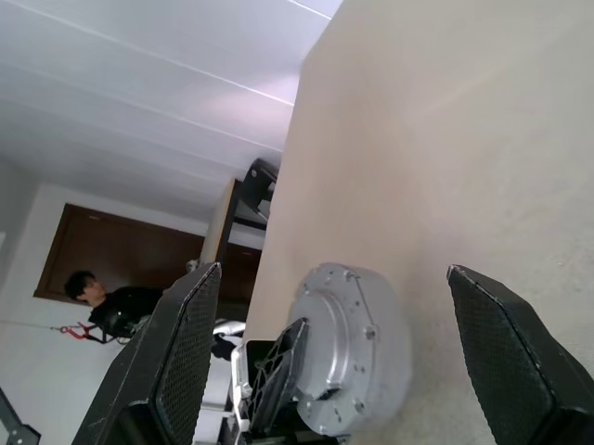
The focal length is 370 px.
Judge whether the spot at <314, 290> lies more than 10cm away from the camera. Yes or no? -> Yes.
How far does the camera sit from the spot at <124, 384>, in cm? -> 6.2cm.
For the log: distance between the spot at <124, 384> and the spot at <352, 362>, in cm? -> 11.5cm.
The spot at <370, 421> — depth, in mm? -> 158mm.
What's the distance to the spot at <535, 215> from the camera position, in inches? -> 7.2in.
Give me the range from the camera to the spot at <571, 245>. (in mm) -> 161mm.
